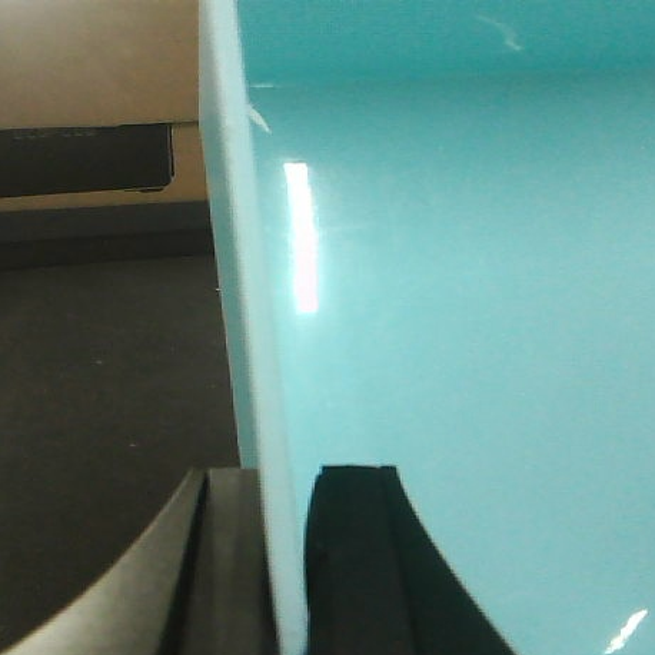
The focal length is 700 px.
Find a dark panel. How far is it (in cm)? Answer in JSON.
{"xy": [53, 159], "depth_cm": 75.3}
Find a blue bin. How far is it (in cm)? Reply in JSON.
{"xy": [484, 356], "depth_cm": 20.5}
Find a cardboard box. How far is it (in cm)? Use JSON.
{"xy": [10, 65], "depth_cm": 69.5}
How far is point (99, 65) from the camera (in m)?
0.72
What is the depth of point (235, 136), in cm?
11.8
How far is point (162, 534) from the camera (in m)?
0.09
